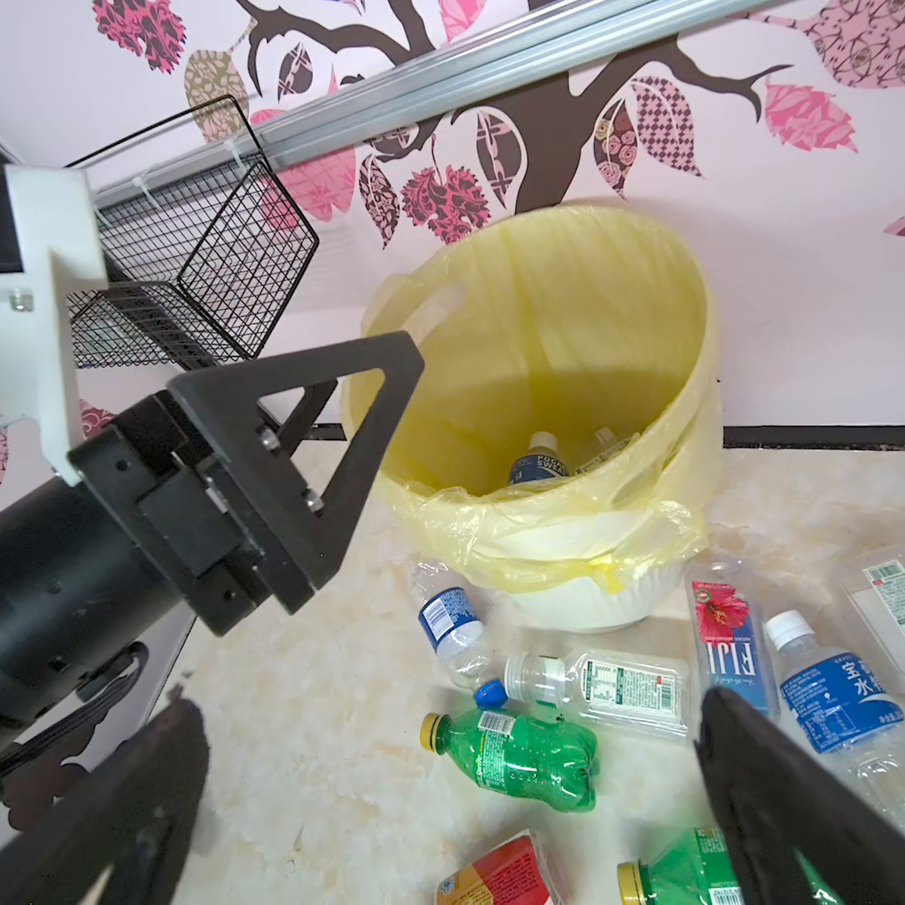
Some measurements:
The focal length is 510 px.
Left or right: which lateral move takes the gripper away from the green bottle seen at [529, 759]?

left

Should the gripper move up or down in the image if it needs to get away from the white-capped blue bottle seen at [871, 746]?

up

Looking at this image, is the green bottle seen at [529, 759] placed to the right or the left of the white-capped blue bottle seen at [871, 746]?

left

